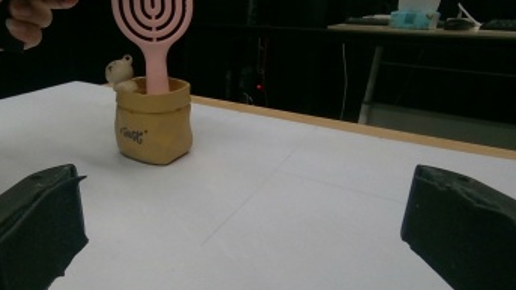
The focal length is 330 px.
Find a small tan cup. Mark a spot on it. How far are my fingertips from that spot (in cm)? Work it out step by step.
Where the fingertips would meet: pixel (240, 185), depth ≈ 11.2 cm
Small tan cup: pixel (154, 134), depth ≈ 32.4 cm
Forward = object depth - fingertip depth = 32.4 - 11.2 = 21.2 cm
Right of the fingertips ≈ -6.9 cm
Down from the fingertips ≈ -3.8 cm
Distance = √(forward² + right² + down²) = √(21.2² + (-6.9)² + (-3.8)²) = 22.6 cm
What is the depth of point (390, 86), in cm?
152.7
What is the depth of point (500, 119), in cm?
134.4
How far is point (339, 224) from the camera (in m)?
0.251
